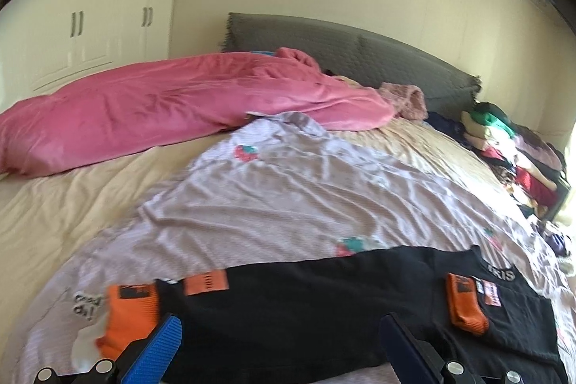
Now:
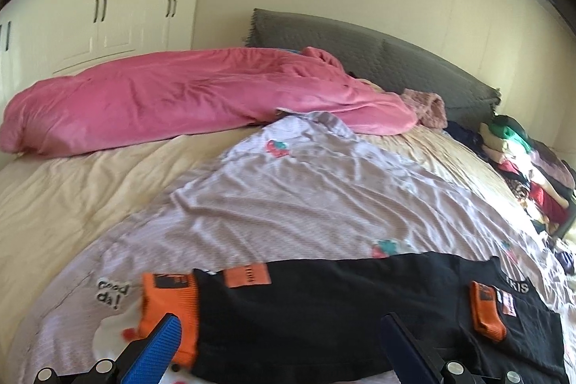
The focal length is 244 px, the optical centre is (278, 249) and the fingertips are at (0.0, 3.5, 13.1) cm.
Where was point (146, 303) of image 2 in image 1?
[111, 313]
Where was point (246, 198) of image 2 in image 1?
[209, 206]
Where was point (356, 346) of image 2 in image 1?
[313, 348]
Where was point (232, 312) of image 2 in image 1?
[189, 319]
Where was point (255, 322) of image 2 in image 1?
[210, 327]
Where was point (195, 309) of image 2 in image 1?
[155, 317]
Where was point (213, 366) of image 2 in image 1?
[172, 370]
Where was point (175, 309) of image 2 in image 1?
[137, 317]
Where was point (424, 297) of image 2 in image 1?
[393, 293]
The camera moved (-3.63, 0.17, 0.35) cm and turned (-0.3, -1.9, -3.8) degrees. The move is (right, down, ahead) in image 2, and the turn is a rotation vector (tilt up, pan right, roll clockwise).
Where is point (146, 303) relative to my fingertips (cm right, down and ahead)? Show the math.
Match in image 1: (111, 313)
Lens distortion: too large to triangulate
Estimated depth ≈ 16.7 cm
Right of the camera ≈ -10.3 cm
Down from the camera ≈ 4.2 cm
From the fingertips = (right, down, depth) - fingertips = (-10.3, 4.2, 16.7) - (0.0, 3.5, 13.1) = (-10.3, 0.7, 3.6) cm
Between the fingers? no
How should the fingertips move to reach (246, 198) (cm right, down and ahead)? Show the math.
Match in image 1: (209, 206)
Lens distortion: too large to triangulate
Estimated depth ≈ 31.8 cm
Right of the camera ≈ -4.2 cm
Down from the camera ≈ -6.8 cm
From the fingertips = (right, down, depth) - fingertips = (-4.2, -6.8, 31.8) - (0.0, 3.5, 13.1) = (-4.2, -10.3, 18.7) cm
Between the fingers? no
